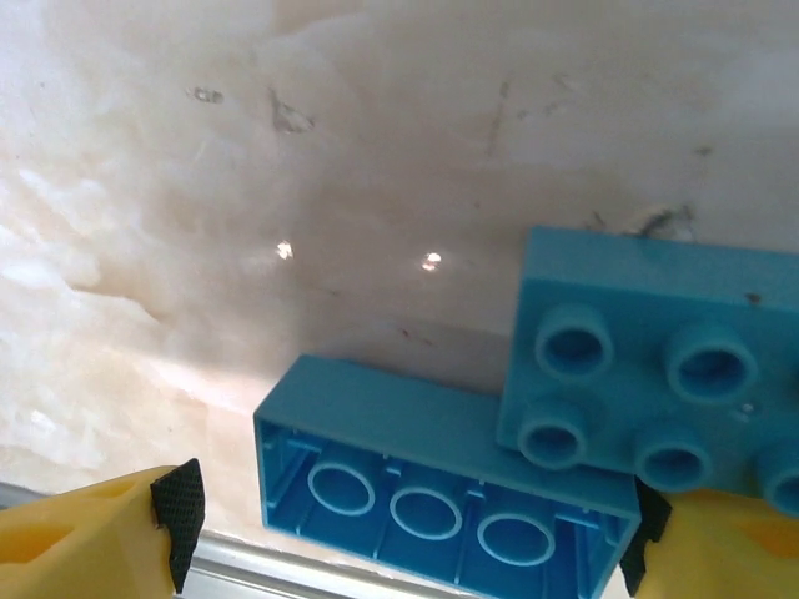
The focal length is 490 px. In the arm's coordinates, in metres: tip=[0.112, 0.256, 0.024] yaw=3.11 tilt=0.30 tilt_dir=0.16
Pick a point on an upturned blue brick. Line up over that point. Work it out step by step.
Upturned blue brick: pixel (425, 493)
Spot straight below the gripper: (403, 490)
Gap right in the image ≈ 0.003 m
Gap up in the image ≈ -0.002 m
Image right, in the arm's axes = (cos(yaw), sin(yaw)) = (cos(3.11), sin(3.11)) = (-1.000, 0.032)
Image up, in the arm's axes = (-sin(yaw), cos(yaw)) = (-0.032, -1.000)
Move = gap right × image right + gap up × image up = 0.003 × (-1.000, 0.032) + (-0.002) × (-0.032, -1.000) = (-0.003, 0.002) m
Goal = tip + move = (0.112, 0.256) + (-0.003, 0.002) = (0.109, 0.258) m
Distance to move = √((-0.003)² + 0.002²) = 0.004 m
Lined up before the move (within 0.02 m)? 0.004 < 0.02, so yes
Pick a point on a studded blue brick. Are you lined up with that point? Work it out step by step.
Studded blue brick: pixel (649, 312)
Spot straight below the gripper: (403, 490)
Gap right in the image ≈ 0.034 m
Gap up in the image ≈ 0.043 m
Image right, in the arm's axes = (cos(yaw), sin(yaw)) = (cos(3.11), sin(3.11)) = (-1.000, 0.032)
Image up, in the arm's axes = (-sin(yaw), cos(yaw)) = (-0.032, -1.000)
Move = gap right × image right + gap up × image up = 0.034 × (-1.000, 0.032) + 0.043 × (-0.032, -1.000) = (-0.035, -0.042) m
Goal = tip + move = (0.112, 0.256) + (-0.035, -0.042) = (0.077, 0.214) m
Distance to move = √((-0.035)² + (-0.042)²) = 0.055 m
Lined up (within 0.02 m)? 0.055 ≥ 0.02, so no
